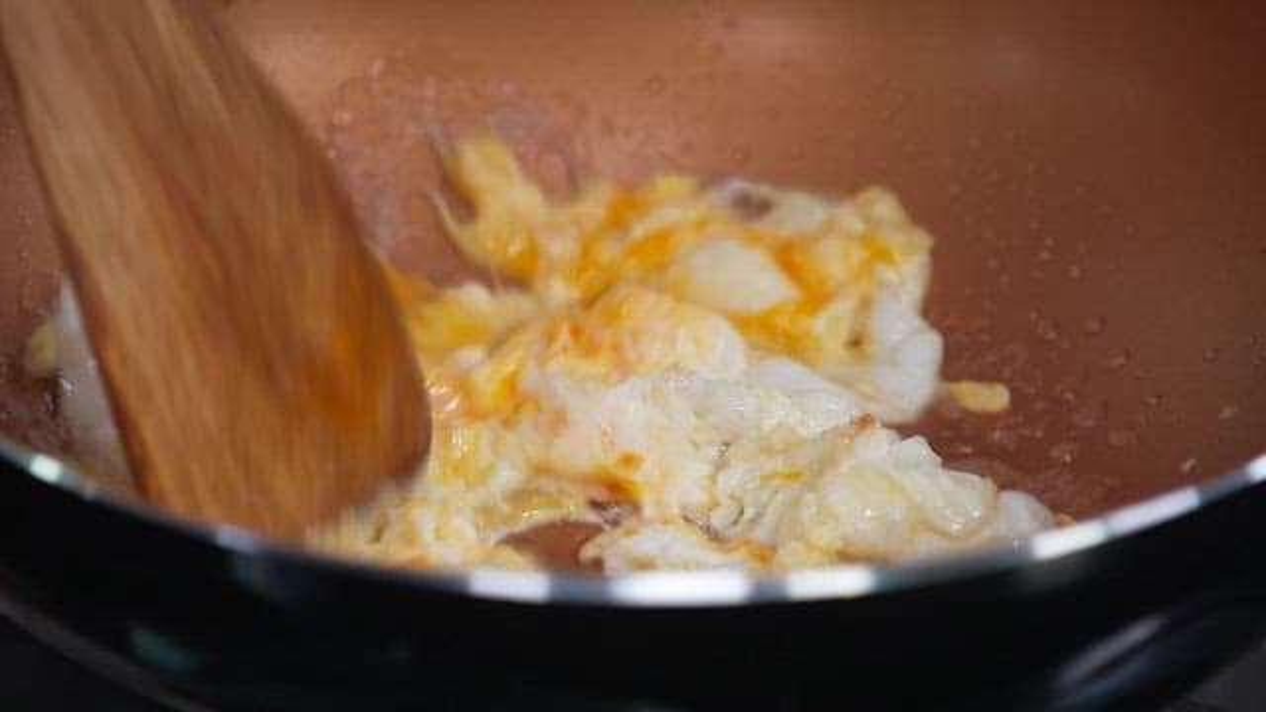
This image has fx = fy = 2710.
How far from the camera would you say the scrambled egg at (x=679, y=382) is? 48.9 cm
